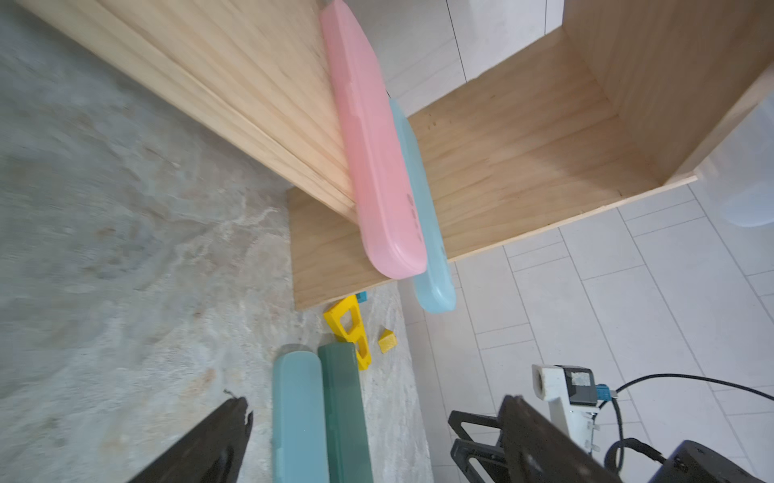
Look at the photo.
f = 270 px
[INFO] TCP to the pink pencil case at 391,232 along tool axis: 9 cm
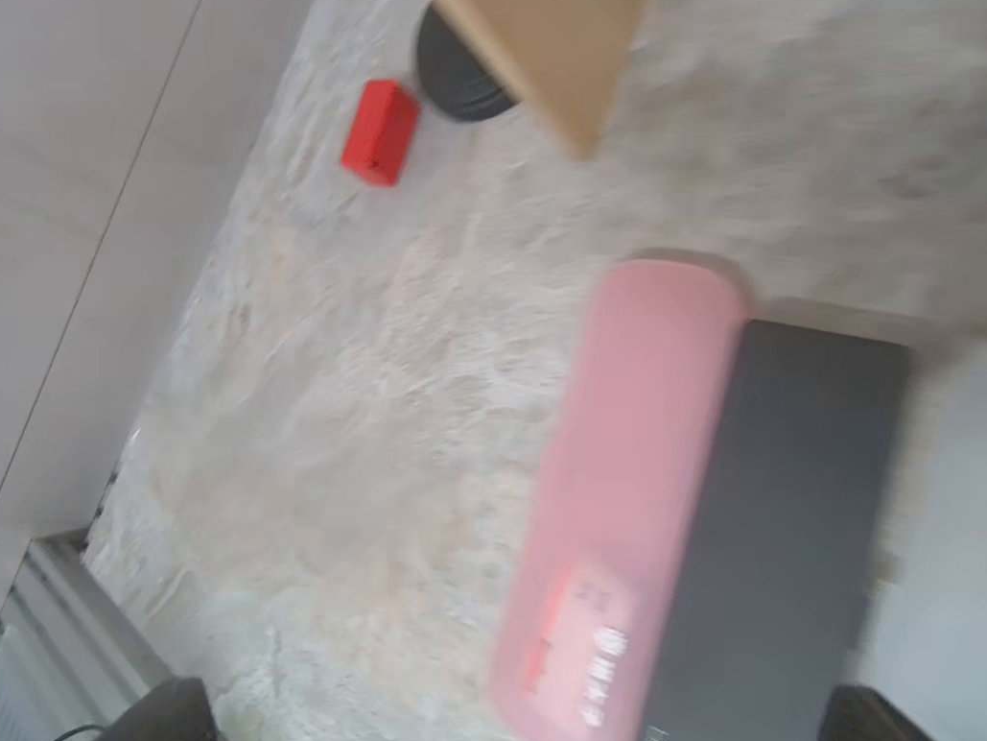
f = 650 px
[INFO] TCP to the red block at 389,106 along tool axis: 38 cm
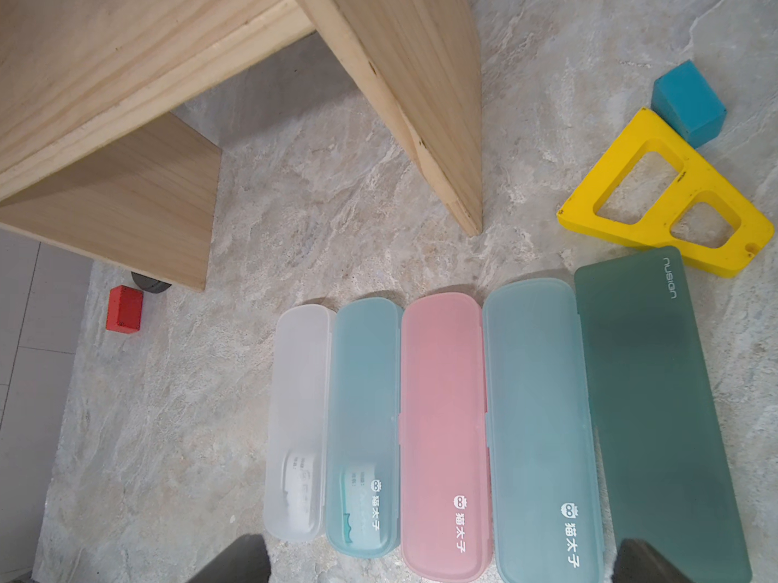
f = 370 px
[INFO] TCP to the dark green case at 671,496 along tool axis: 11 cm
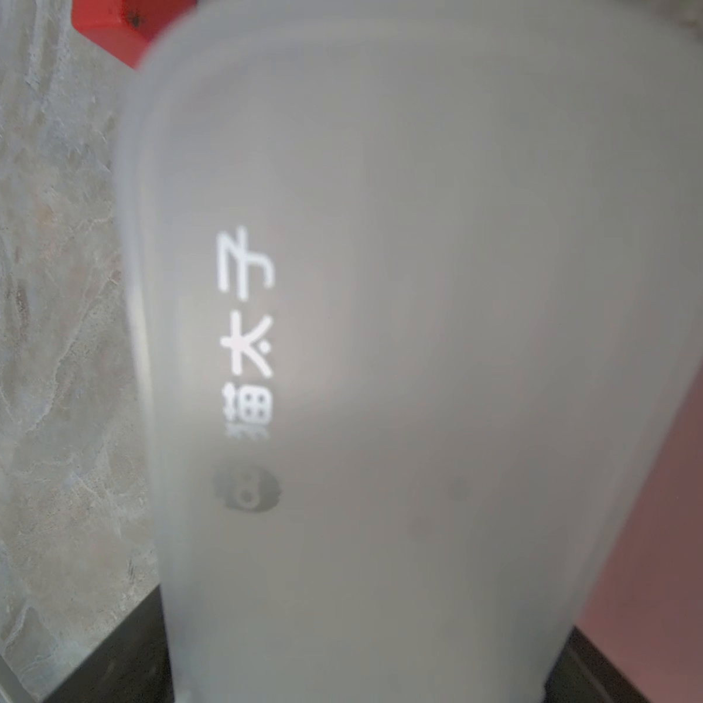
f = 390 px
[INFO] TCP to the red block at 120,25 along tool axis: 10 cm
